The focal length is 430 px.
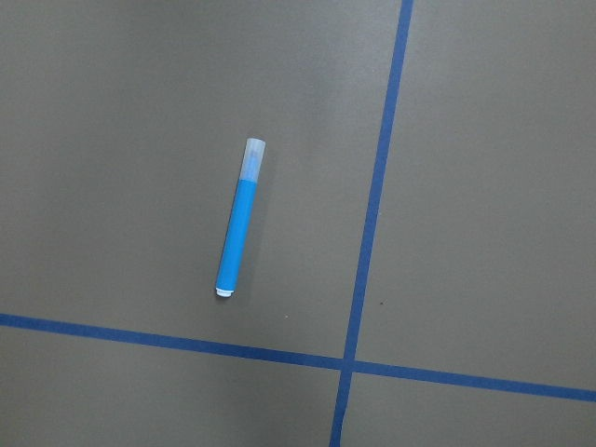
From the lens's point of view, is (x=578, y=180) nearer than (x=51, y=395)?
No

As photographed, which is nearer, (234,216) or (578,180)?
(234,216)

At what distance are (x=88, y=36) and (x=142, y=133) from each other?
0.09 meters

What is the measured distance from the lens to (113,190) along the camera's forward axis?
1.184 feet

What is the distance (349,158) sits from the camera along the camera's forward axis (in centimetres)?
37.2

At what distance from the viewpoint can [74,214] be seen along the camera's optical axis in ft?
1.18

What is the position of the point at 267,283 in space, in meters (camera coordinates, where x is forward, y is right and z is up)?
(0.368, -0.026, -0.053)

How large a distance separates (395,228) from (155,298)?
0.21 metres

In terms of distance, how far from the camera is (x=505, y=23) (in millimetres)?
379

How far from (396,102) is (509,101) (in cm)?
10.2

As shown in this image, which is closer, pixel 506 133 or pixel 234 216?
pixel 234 216

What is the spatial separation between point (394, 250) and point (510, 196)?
114 mm

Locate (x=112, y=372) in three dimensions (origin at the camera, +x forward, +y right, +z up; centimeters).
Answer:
(36.1, -15.7, -12.7)

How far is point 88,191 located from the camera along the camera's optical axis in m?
0.36

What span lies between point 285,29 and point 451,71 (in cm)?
14.9

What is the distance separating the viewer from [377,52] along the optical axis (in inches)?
14.70

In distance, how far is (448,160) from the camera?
0.38 meters

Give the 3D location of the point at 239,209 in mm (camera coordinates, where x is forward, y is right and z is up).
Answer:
(356, -48, 11)

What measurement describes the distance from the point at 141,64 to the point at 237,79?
8.1cm

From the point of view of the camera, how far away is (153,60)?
0.36m

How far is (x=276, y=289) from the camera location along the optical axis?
36.8 cm
